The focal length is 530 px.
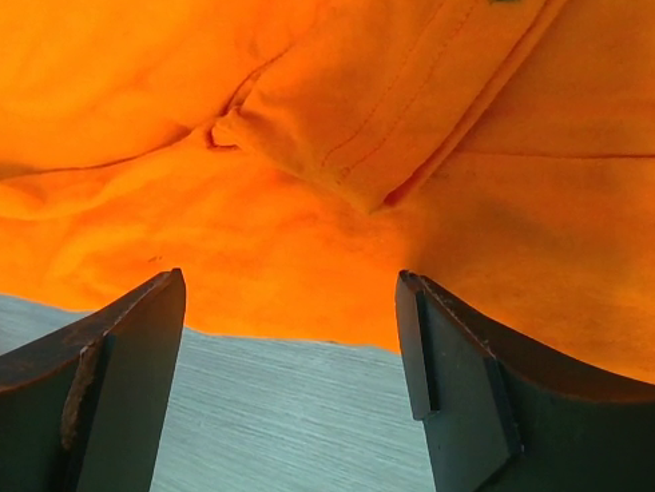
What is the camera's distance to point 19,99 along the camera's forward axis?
26.1 cm

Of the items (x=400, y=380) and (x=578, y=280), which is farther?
(x=400, y=380)

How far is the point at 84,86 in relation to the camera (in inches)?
8.88

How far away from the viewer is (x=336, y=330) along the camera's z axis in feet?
0.677

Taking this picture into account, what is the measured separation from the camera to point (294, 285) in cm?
20.6

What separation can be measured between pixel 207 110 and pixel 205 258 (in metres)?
0.070

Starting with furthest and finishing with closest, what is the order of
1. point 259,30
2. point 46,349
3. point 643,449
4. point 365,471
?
point 365,471 > point 259,30 > point 46,349 > point 643,449

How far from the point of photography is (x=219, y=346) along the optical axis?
0.274m

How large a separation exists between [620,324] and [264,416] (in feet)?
0.629

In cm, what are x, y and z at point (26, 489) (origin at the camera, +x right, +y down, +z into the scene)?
(-3.9, 3.2, 6.7)

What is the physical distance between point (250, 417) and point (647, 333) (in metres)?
0.208

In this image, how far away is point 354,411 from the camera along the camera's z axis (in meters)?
0.239

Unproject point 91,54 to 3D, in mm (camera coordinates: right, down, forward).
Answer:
(-101, -82, 214)

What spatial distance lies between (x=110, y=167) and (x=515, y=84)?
0.606 feet

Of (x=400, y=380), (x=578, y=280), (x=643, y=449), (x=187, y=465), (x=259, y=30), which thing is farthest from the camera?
(x=187, y=465)

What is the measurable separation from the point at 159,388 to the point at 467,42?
11.2cm

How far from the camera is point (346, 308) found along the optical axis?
0.651ft

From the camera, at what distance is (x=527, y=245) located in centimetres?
14.7

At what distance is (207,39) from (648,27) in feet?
0.426

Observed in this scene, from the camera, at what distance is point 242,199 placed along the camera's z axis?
0.202 meters

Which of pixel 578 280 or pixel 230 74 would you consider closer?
pixel 578 280

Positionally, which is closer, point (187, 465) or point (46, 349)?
point (46, 349)

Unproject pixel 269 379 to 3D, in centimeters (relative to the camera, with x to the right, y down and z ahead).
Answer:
(-2.9, 6.6, 26.3)
